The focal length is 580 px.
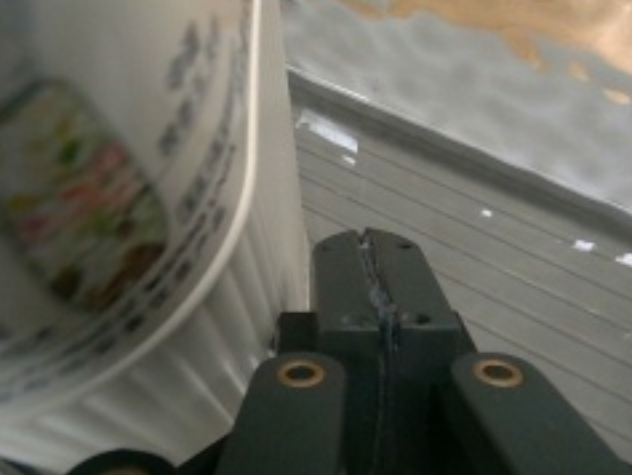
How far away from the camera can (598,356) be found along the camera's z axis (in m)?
0.169

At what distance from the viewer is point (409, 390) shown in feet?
0.266

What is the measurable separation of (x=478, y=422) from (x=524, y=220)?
14.0 cm

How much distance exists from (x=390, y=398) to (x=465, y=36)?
0.124 m

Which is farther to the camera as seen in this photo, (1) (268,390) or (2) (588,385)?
(2) (588,385)

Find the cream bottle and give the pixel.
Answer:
[14, 153]

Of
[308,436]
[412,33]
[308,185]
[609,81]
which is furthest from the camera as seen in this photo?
[308,185]

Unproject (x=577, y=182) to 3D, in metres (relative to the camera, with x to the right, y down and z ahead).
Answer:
(0.086, -0.018, 0.191)

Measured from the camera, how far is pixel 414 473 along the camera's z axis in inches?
3.17

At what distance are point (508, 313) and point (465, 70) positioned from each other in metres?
0.076

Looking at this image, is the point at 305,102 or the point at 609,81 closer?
the point at 609,81

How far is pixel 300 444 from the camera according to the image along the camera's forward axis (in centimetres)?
6.0

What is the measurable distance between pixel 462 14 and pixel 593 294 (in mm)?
93

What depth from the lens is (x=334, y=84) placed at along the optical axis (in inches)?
8.55

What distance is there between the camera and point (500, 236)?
0.621ft

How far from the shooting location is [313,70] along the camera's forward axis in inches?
8.62

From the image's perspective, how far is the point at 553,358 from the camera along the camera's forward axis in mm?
170

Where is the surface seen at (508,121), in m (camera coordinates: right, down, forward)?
(0.062, -0.037, 0.187)
